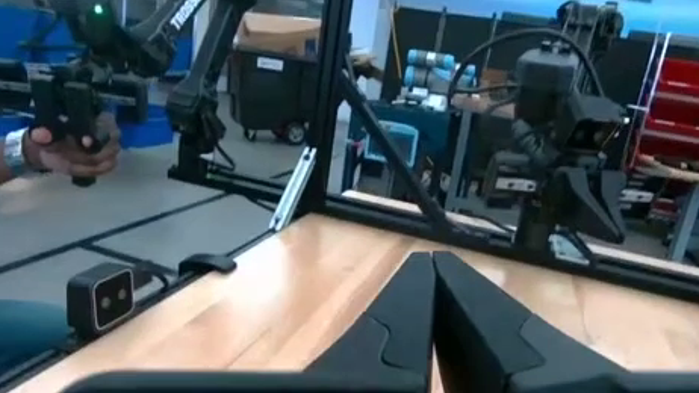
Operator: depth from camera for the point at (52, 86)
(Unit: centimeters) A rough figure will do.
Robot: About 59 cm.
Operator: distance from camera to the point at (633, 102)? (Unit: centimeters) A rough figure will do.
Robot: About 390 cm.
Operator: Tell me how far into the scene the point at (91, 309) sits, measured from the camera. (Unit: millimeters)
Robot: About 410 mm.
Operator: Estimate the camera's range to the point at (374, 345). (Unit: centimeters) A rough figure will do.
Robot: About 6 cm.
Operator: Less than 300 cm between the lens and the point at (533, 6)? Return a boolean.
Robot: False
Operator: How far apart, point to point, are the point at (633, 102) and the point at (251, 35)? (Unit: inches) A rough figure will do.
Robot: About 135 in.
